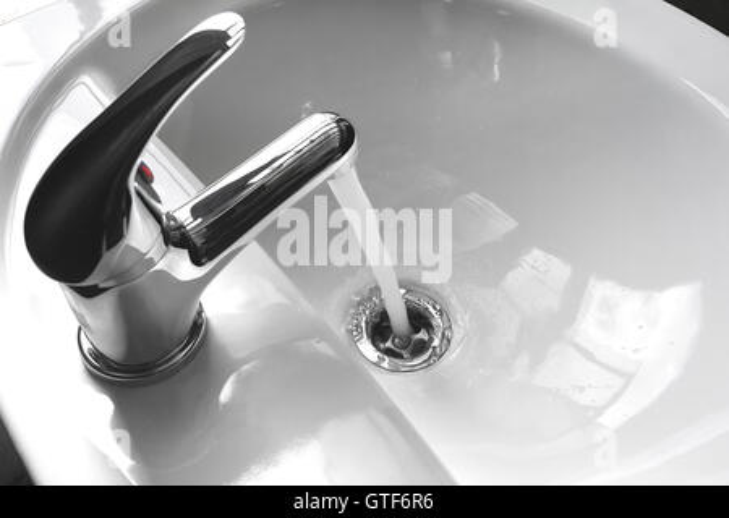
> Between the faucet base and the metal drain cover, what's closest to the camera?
the faucet base
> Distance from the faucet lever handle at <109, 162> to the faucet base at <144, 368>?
about 115 mm
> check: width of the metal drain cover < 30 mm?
nope
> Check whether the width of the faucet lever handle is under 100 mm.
yep
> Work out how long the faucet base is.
about 51 mm
